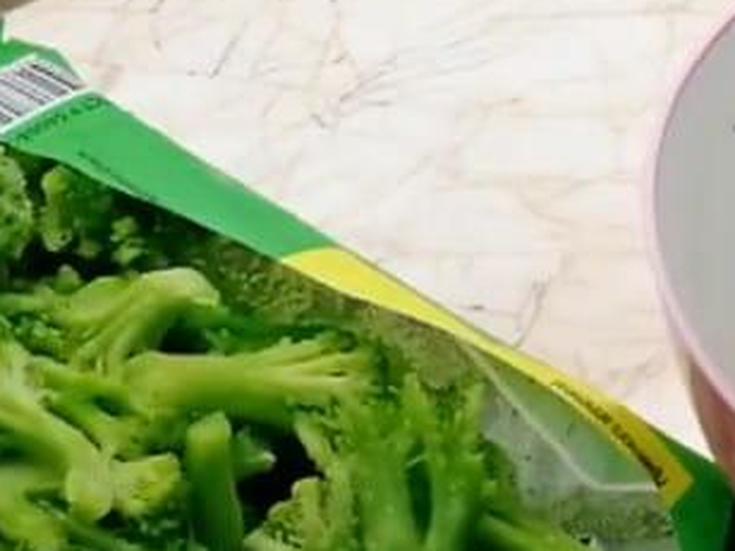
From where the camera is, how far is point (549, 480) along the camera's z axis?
1.90 feet

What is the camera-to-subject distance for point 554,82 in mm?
833

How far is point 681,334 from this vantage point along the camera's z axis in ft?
1.76

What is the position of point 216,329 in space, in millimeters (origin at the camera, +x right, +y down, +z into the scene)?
(-40, 14, 607)

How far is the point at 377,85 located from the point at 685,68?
25 centimetres

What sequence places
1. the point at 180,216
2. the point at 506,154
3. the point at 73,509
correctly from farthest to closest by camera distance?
1. the point at 506,154
2. the point at 180,216
3. the point at 73,509

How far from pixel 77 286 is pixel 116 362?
0.04 meters

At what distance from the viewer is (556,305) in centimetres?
73

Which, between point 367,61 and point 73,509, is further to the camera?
point 367,61

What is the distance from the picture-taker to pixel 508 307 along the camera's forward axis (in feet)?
2.39

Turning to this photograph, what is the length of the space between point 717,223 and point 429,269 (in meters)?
0.16

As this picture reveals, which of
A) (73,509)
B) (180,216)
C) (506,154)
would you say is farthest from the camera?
(506,154)

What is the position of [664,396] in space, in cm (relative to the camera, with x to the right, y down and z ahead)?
(9, 4, 69)

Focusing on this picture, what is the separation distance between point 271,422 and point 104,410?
0.14 feet

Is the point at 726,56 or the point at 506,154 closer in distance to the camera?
the point at 726,56

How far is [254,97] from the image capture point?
0.83m

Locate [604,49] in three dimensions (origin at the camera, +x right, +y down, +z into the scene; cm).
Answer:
(9, -8, 85)

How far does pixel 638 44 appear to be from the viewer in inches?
33.4

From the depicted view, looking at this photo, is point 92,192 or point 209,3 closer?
point 92,192

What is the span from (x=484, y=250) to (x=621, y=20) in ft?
0.49

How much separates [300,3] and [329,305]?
294mm

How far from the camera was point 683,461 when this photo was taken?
569 mm

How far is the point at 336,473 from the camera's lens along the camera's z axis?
1.85 ft
